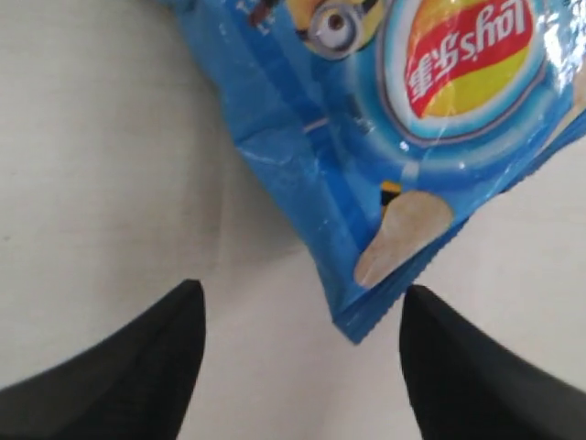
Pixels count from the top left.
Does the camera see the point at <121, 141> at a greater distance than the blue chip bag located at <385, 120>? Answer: yes
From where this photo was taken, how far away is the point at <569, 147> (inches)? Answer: I'd estimate 8.2 in.
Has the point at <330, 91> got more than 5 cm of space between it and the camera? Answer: yes
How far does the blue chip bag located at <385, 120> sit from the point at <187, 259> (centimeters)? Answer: 7.8 cm or so.
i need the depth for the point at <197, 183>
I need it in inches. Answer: Its depth is about 5.5 in.
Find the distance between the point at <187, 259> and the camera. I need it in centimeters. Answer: I'd say 14.4 cm.
